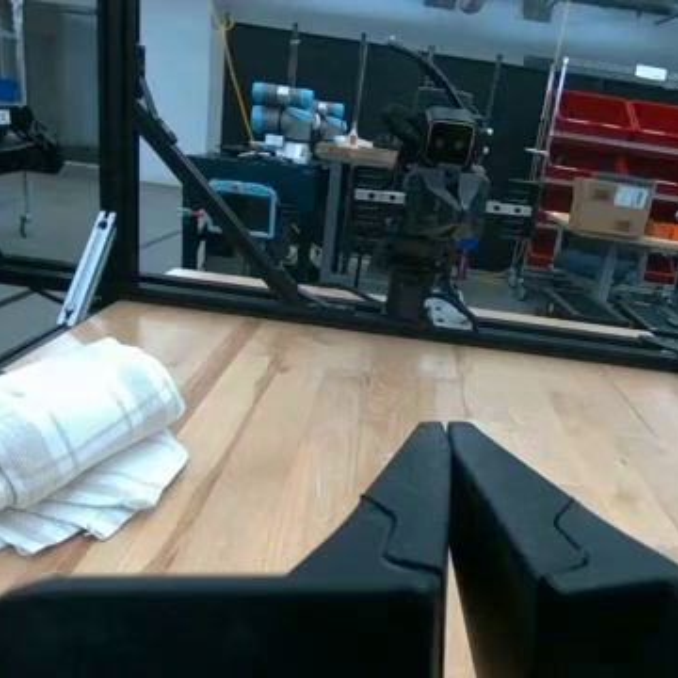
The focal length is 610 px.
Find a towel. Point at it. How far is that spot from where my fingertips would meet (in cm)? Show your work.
Where the fingertips would meet: at (450, 446), depth ≈ 10.9 cm
Towel: at (42, 452), depth ≈ 33.0 cm
Forward = object depth − fingertip depth = 33.0 − 10.9 = 22.1 cm
Right of the fingertips ≈ -20.0 cm
Down from the fingertips ≈ 4.2 cm
Total distance = √(forward² + right² + down²) = √(22.1² + (-20.0)² + 4.2²) = 30.1 cm
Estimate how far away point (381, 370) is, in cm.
64.6
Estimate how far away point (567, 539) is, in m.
0.07
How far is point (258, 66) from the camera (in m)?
3.73
